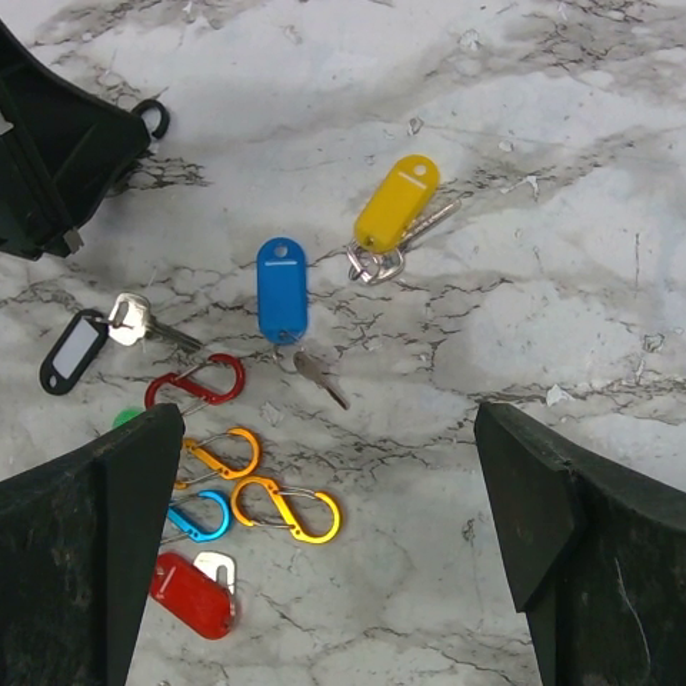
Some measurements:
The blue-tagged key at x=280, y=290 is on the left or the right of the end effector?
left
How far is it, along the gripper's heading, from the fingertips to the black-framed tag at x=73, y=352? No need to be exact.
approx. 0.10m
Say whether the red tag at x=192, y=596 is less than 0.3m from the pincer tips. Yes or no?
yes
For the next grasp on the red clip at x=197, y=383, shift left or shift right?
left
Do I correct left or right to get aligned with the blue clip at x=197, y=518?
left
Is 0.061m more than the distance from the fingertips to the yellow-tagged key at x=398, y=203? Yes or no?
no
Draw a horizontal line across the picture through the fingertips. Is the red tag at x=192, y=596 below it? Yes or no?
yes
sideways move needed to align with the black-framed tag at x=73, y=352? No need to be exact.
0.13m left
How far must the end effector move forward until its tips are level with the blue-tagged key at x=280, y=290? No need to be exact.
approx. 0.10m
